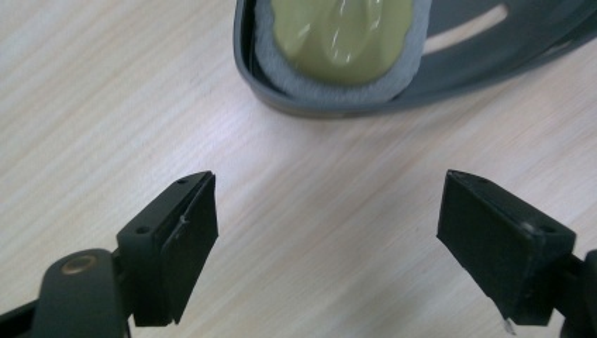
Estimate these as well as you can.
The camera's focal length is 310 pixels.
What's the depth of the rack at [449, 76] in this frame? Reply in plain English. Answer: 164 mm or so.
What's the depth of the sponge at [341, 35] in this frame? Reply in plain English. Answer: 121 mm or so.
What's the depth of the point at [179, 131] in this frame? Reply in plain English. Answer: 163 mm or so.
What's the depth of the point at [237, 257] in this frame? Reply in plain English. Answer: 168 mm or so.
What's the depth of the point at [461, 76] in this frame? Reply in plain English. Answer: 164 mm or so.
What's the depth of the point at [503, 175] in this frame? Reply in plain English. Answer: 169 mm or so.
